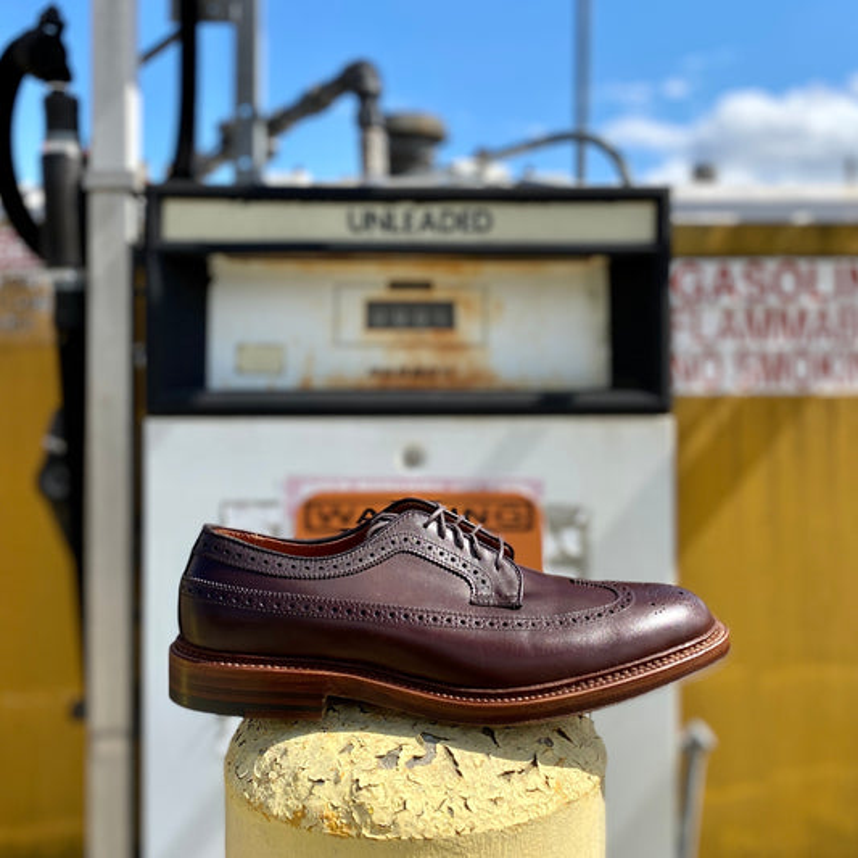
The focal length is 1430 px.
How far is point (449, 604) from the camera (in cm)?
78.8
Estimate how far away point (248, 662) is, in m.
0.784
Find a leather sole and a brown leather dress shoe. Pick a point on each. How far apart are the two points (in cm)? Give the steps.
Leather sole: at (406, 691), depth ≈ 77.4 cm
Brown leather dress shoe: at (420, 625), depth ≈ 77.9 cm
Offset in the image plane ≈ 3.6 cm
Depth offset = 77.9 - 77.4 = 0.5 cm
Distance = √(offset in the image plane² + depth offset²) = √(3.6² + 0.5²) = 3.6 cm
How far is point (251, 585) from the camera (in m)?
0.788
